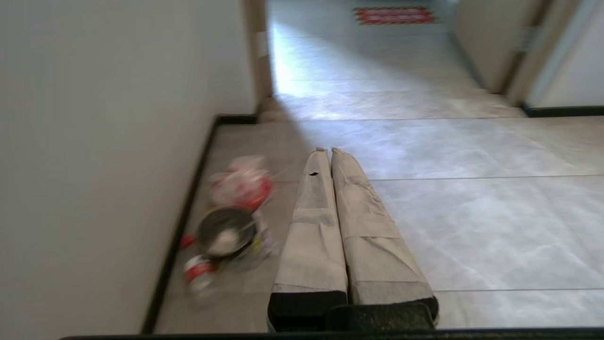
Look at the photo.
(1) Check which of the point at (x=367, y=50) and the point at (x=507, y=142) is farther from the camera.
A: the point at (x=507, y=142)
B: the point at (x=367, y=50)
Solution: B
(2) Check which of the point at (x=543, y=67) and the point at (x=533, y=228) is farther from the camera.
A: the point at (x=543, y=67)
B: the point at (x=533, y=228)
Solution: A
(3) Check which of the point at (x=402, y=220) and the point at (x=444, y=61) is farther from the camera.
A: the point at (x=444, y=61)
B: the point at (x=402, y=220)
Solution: A
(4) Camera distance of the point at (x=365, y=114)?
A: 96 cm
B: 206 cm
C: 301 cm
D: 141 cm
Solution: D
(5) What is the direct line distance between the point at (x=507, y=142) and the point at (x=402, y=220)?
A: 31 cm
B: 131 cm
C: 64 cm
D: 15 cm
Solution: C
